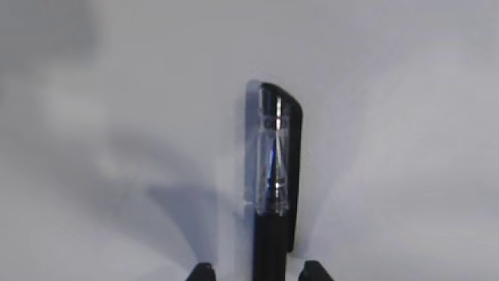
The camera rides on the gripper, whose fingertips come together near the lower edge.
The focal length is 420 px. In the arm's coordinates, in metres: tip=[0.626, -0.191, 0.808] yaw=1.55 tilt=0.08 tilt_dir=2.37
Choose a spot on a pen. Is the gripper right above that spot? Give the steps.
Pen: pixel (273, 169)
Spot straight below the gripper: (253, 261)
Gap right in the picture ≈ 0.006 m
Gap up in the picture ≈ 0.028 m
Picture right, in the arm's axes = (cos(yaw), sin(yaw)) = (cos(1.55), sin(1.55)) = (0.021, 1.000)
Picture up, in the arm's axes = (-sin(yaw), cos(yaw)) = (-1.000, 0.021)
Move = gap right × picture right + gap up × picture up = 0.006 × (0.021, 1.000) + 0.028 × (-1.000, 0.021) = (-0.028, 0.007) m
Target = tip + move = (0.626, -0.191) + (-0.028, 0.007) = (0.598, -0.184) m
Length of the move = √((-0.028)² + 0.007²) = 0.029 m
Lined up (within 0.02 m)? 0.029 ≥ 0.02, so no
